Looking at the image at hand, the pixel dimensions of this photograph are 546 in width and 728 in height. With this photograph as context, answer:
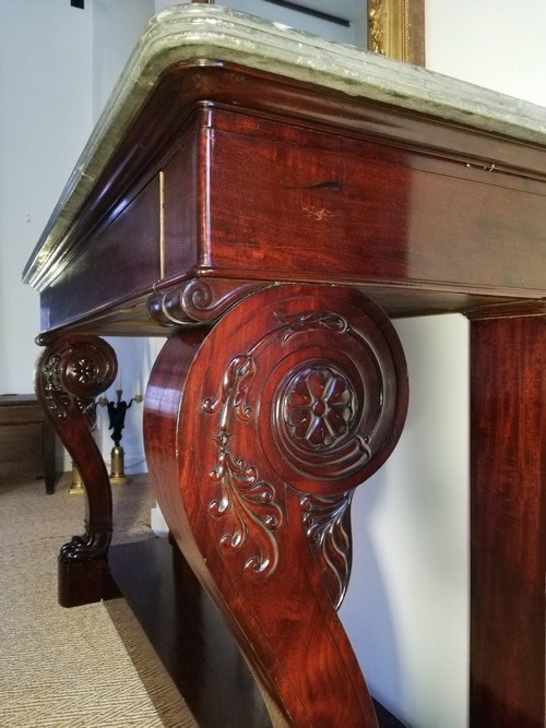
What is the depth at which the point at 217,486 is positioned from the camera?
1.25 feet

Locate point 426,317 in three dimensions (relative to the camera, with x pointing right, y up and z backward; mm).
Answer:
(222, 68, -786)

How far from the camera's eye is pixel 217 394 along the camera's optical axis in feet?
1.25

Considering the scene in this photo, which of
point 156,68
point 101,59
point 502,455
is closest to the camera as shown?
point 156,68

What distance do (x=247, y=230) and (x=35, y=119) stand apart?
11.4 feet

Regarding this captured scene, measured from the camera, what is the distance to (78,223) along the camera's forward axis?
713 millimetres

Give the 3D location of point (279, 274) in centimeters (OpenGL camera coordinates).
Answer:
(0, 6, -38)

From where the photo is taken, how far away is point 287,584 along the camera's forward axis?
0.41 meters

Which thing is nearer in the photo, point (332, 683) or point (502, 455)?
point (332, 683)

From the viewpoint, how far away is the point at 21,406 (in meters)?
2.64

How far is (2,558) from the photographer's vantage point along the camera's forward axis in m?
1.68

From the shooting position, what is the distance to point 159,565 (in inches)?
52.2

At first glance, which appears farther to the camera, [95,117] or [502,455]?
[95,117]

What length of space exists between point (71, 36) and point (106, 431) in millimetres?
2448

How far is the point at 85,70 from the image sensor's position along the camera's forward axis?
3375 mm

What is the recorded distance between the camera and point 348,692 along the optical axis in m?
0.43

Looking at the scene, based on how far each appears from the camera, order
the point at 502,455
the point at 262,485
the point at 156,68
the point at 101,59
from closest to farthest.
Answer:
the point at 156,68, the point at 262,485, the point at 502,455, the point at 101,59

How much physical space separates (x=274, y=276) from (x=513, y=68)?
1.69 ft

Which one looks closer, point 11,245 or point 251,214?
point 251,214

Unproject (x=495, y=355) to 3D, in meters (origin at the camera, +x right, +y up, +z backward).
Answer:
(0.26, 0.01, -0.64)

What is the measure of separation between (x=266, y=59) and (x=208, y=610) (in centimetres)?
101

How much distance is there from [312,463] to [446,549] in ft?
1.39

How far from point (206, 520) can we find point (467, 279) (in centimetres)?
28
